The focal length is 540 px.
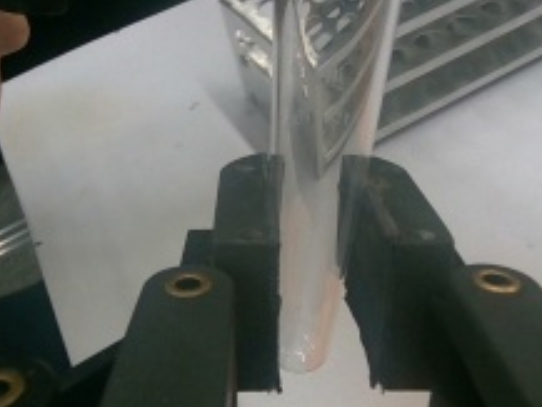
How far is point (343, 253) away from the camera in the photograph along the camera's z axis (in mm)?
90

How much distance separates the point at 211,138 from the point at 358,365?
0.181 m

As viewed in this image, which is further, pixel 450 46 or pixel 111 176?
pixel 111 176

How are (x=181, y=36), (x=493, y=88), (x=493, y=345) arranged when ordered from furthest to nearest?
(x=181, y=36) > (x=493, y=88) > (x=493, y=345)

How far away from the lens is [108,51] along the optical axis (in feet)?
1.502

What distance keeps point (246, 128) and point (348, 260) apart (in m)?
0.266

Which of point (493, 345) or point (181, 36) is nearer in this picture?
point (493, 345)

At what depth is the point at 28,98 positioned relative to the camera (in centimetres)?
43.1

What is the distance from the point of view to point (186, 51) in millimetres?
430

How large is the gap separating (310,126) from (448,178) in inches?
9.14

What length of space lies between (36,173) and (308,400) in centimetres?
24.6

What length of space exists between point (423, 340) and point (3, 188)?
4.942ft

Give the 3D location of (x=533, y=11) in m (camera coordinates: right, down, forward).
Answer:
(0.148, -0.109, 0.306)

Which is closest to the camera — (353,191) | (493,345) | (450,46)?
(493,345)

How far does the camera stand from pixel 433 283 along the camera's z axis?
0.254 feet

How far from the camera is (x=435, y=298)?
76mm

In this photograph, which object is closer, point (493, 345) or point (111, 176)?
point (493, 345)

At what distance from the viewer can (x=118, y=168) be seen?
351 mm

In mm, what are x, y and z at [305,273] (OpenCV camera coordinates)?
(6, 12, 92)

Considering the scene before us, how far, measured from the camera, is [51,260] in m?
0.308

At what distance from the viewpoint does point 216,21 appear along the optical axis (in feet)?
1.489

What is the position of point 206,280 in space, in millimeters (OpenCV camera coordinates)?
(-9, 10, 72)

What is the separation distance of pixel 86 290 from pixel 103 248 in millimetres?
28
